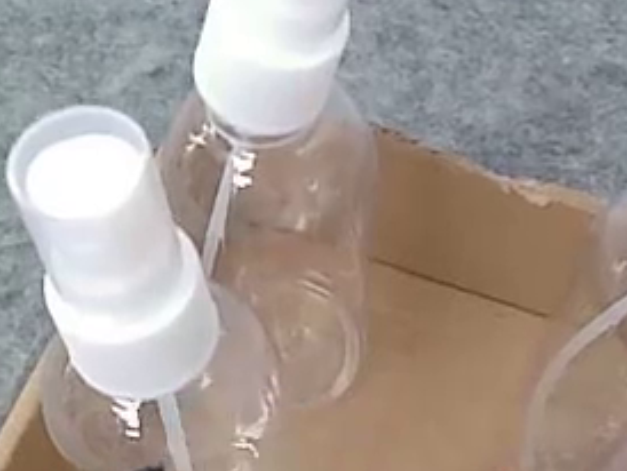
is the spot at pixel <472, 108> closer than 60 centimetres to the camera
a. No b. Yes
b.
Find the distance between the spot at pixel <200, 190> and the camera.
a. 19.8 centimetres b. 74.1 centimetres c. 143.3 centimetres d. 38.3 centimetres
a.
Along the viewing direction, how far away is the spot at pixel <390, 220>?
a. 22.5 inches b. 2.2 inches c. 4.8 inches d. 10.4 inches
d.
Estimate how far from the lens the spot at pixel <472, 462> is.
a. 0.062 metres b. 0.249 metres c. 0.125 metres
b.
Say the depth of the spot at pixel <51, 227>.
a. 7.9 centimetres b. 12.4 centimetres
b.
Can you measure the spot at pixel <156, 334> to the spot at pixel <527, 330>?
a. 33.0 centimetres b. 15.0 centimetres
b.
